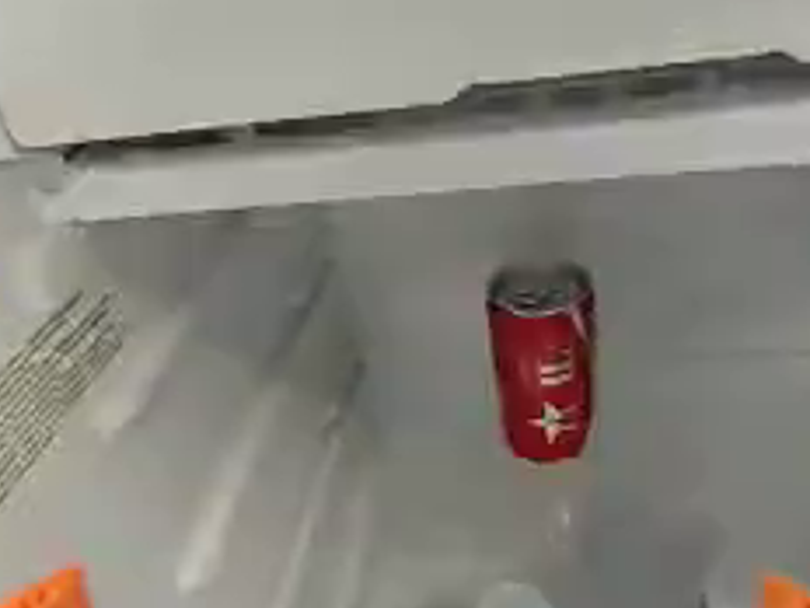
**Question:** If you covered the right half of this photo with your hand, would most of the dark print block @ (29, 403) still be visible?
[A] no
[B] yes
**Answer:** B

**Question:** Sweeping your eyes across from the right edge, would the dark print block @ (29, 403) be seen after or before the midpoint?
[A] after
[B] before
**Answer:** A

